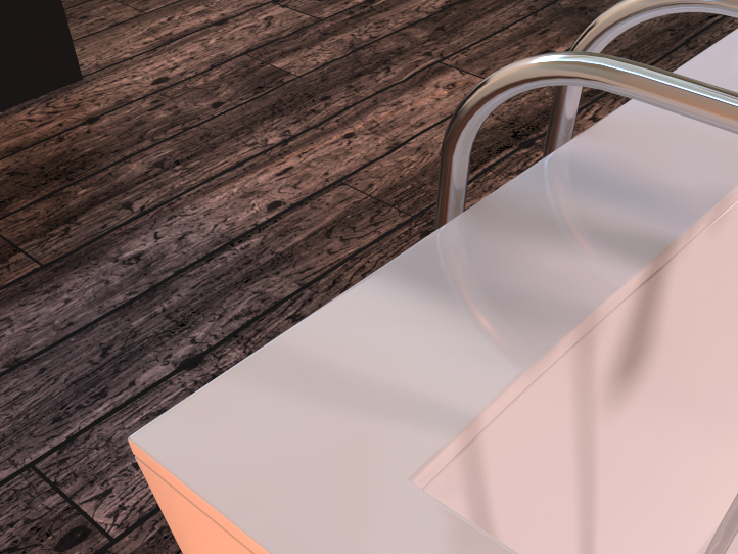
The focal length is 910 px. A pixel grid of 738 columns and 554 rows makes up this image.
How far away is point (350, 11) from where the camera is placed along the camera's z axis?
2.69 metres

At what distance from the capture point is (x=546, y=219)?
0.69 metres

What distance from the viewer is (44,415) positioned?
145 centimetres

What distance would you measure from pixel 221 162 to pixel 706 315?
4.71 feet

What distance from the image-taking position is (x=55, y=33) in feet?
7.34

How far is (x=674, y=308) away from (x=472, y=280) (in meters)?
0.19

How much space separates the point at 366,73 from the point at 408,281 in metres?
1.82

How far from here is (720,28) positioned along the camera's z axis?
2.58 metres

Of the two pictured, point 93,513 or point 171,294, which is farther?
point 171,294

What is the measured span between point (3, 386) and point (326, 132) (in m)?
0.97

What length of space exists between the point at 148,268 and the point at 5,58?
2.62 feet

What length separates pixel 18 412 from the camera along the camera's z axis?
4.77ft

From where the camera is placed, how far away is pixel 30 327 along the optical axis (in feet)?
5.28

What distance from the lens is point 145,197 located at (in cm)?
193

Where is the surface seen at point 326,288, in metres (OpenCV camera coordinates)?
(-0.08, 0.02, 1.69)

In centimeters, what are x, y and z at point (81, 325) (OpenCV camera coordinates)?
(-52, 9, 161)

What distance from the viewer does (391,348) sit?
585 millimetres

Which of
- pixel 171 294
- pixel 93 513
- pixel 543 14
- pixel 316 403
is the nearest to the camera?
pixel 316 403

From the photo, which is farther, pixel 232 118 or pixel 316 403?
pixel 232 118

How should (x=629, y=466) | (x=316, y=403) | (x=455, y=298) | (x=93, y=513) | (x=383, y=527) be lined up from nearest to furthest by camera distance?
(x=383, y=527) < (x=316, y=403) < (x=455, y=298) < (x=629, y=466) < (x=93, y=513)

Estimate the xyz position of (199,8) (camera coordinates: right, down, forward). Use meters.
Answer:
(-0.51, -0.80, 2.71)

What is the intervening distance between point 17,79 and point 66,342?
94cm
